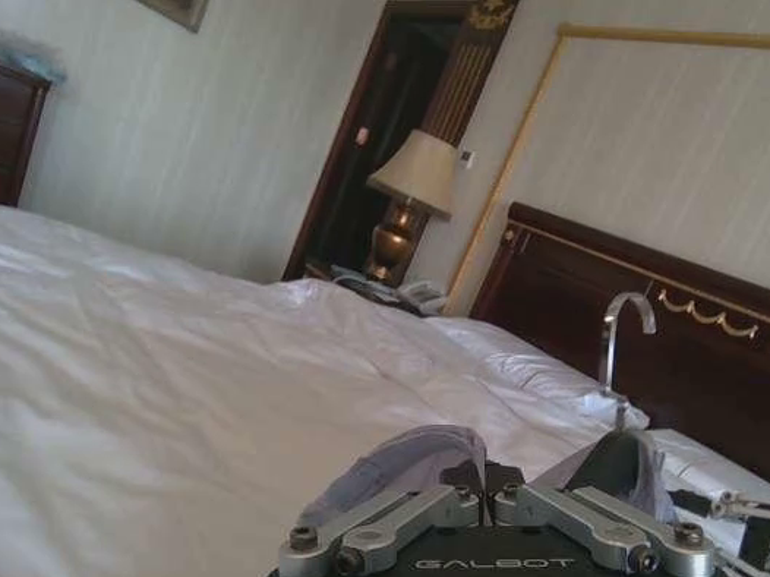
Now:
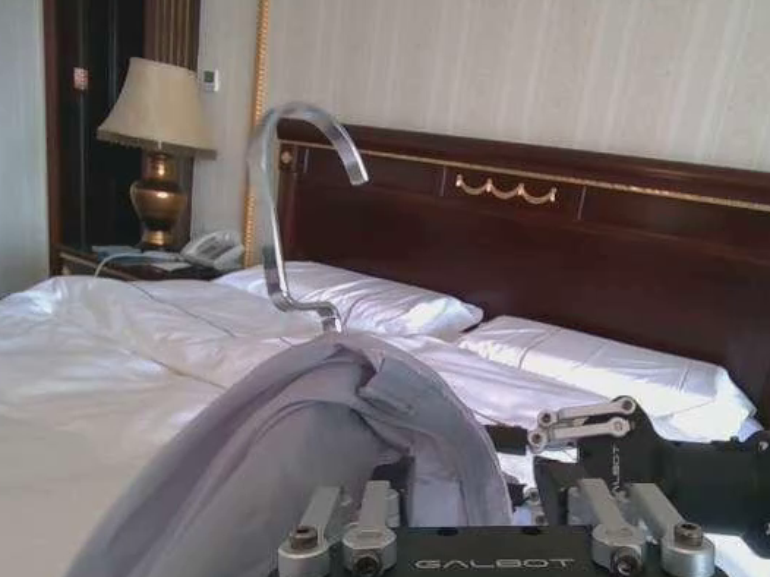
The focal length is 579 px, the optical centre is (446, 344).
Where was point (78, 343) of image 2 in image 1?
[320, 332]
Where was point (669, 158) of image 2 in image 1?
out of view
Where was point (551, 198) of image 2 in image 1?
[750, 334]
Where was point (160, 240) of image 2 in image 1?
[381, 275]
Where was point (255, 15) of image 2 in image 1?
[521, 116]
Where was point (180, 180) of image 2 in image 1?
[413, 231]
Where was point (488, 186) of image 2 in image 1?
[689, 307]
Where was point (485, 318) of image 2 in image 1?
[650, 426]
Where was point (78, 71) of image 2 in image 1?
[363, 129]
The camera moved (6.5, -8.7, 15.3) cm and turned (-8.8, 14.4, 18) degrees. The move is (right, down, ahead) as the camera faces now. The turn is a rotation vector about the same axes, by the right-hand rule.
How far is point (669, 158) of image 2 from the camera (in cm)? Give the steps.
In image 1: out of view, so can't triangulate
Estimated depth ≈ 166.8 cm
